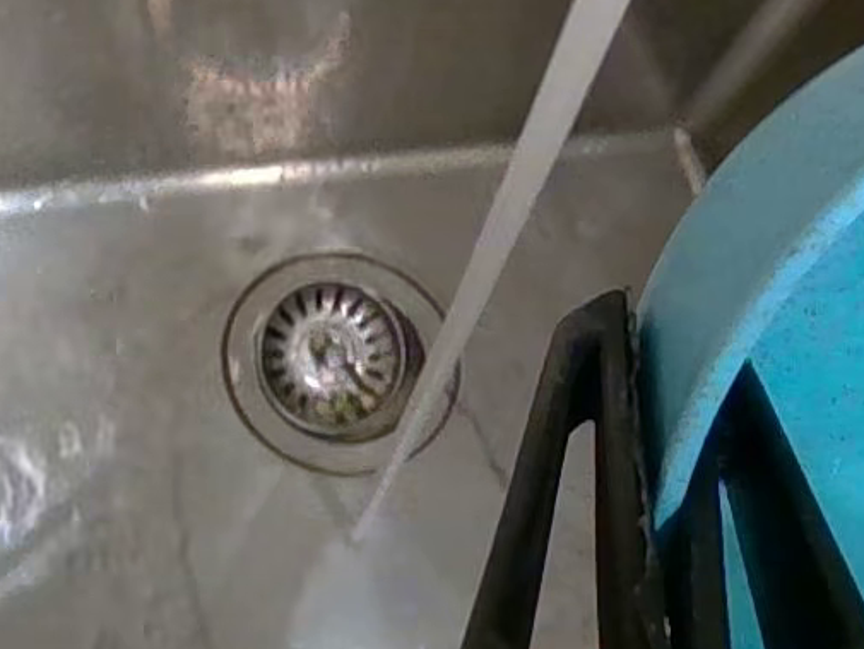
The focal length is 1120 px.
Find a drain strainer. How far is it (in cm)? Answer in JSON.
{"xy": [332, 315], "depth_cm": 56.4}
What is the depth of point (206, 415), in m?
0.53
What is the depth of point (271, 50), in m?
0.47
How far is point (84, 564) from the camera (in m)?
0.49
